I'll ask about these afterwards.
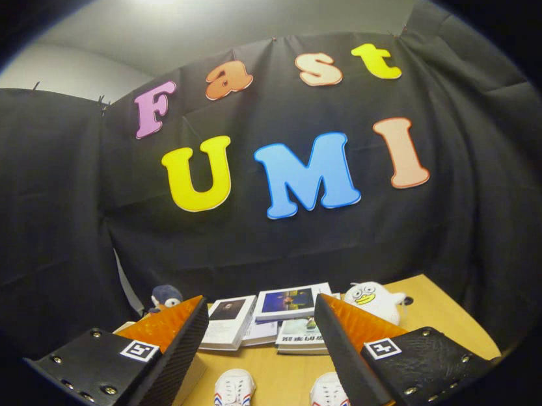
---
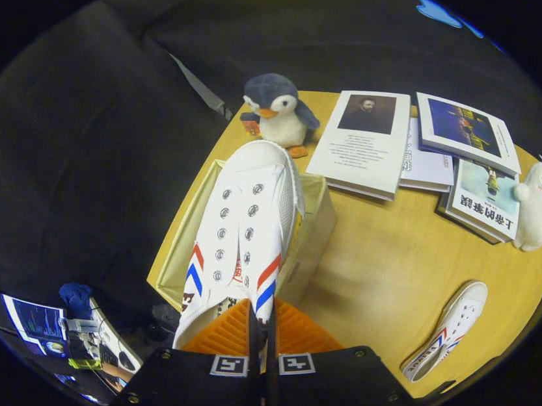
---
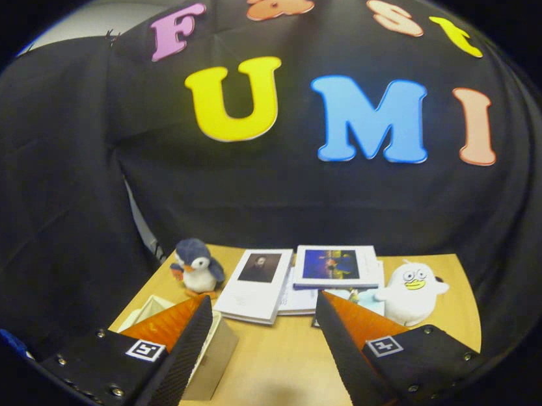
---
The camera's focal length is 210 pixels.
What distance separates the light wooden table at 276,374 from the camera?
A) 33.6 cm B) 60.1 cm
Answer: A) 33.6 cm
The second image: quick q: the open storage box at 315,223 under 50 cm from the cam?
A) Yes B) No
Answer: A) Yes
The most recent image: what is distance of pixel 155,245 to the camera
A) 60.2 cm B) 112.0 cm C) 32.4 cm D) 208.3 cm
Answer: B) 112.0 cm
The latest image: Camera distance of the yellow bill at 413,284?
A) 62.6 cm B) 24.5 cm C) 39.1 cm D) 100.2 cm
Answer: C) 39.1 cm
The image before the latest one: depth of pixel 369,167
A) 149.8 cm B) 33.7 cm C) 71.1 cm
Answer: B) 33.7 cm
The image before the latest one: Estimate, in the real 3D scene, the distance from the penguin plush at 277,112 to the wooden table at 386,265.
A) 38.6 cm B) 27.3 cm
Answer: A) 38.6 cm
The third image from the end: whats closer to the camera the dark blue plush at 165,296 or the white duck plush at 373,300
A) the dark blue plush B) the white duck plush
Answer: B) the white duck plush
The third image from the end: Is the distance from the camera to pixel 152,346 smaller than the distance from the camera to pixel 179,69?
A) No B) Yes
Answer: B) Yes
